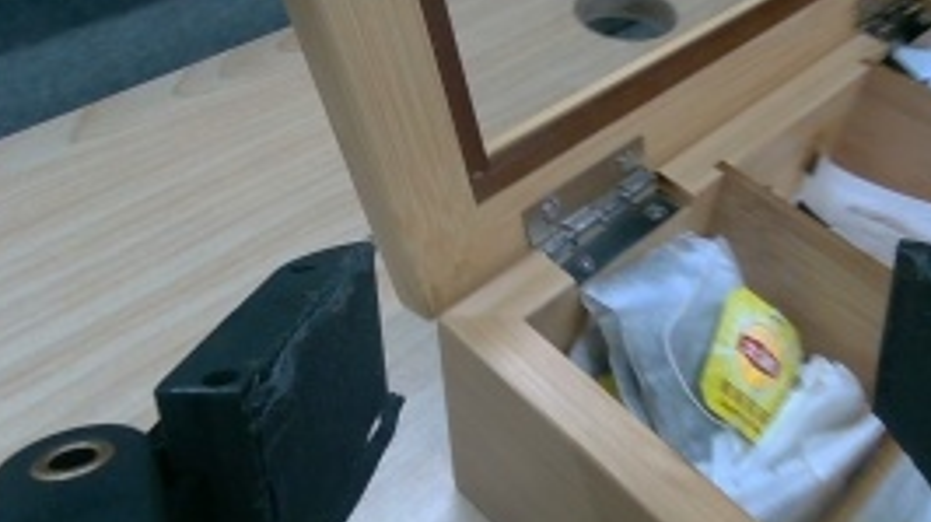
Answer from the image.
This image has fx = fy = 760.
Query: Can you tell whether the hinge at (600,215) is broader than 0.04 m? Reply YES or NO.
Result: NO
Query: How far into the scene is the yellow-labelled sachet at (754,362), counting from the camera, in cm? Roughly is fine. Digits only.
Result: 17
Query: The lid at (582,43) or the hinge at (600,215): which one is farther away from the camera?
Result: lid
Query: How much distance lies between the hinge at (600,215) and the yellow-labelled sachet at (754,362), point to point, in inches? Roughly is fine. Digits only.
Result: 2
